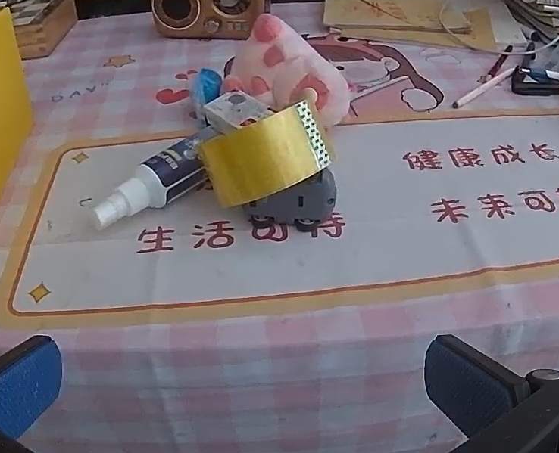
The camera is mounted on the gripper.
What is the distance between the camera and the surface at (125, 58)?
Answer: 59.9cm.
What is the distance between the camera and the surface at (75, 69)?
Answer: 58.3cm.
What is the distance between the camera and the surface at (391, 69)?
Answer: 55.7cm.
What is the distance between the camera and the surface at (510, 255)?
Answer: 33.7cm.
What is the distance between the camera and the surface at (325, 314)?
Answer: 30.7cm.
